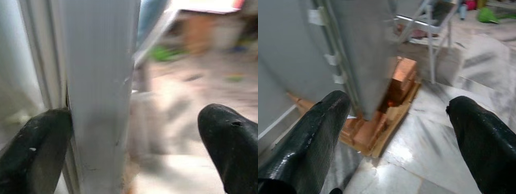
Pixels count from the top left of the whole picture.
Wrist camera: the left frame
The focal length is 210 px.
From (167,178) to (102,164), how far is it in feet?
2.948

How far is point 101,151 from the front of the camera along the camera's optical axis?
11.9cm

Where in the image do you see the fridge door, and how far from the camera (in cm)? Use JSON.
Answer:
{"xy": [98, 96], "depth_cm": 9.0}

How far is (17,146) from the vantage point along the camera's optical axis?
0.062m

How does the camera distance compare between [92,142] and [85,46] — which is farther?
[92,142]

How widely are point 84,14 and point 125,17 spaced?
0.56 inches

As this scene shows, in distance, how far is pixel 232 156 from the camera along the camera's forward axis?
7.2 cm

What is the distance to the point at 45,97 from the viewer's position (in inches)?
4.07

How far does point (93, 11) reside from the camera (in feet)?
0.229

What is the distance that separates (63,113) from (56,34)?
0.104 feet

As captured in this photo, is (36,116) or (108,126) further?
(108,126)

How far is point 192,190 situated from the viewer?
916 millimetres

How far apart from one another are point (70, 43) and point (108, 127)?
48 millimetres

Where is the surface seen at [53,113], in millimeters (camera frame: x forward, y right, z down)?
(80, -29, 6)

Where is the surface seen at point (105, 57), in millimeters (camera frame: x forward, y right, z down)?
(81, -9, -15)

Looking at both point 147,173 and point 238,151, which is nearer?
point 238,151

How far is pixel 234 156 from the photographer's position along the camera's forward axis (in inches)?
2.80

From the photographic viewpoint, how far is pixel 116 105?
95 mm
